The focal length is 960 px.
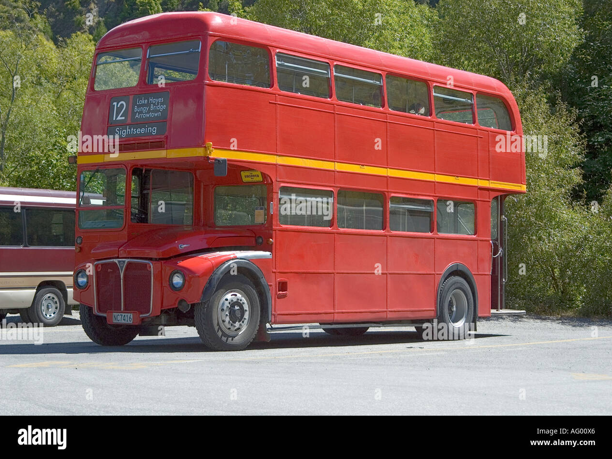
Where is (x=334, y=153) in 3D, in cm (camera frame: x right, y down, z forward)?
(44, -118, 1499)

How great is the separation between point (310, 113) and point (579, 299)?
13.3 m

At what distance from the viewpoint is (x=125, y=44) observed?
14.0m

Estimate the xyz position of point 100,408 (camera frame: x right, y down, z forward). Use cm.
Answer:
(-167, 146, 786)

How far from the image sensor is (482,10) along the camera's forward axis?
127ft

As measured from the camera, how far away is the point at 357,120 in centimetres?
1536

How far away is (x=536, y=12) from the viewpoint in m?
39.0

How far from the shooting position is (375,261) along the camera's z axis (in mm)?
15867

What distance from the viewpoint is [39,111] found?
43.7 m

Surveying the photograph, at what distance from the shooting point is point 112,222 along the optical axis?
13939 millimetres

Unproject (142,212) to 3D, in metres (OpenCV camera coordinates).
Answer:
(-2.39, -0.24, 14.04)

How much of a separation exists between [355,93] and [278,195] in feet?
8.03

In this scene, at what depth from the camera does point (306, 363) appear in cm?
1214

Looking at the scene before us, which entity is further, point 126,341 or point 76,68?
point 76,68

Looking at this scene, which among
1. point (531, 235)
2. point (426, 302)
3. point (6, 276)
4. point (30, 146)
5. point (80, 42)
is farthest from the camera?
point (80, 42)

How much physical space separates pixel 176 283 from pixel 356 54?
510 centimetres

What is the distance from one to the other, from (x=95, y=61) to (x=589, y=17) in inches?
1482

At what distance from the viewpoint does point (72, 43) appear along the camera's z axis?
65195 mm

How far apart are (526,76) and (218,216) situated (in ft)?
67.0

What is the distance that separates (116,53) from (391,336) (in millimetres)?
7877

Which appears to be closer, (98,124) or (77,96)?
(98,124)

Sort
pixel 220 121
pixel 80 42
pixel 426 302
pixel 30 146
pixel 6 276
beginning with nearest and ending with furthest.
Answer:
pixel 220 121, pixel 426 302, pixel 6 276, pixel 30 146, pixel 80 42
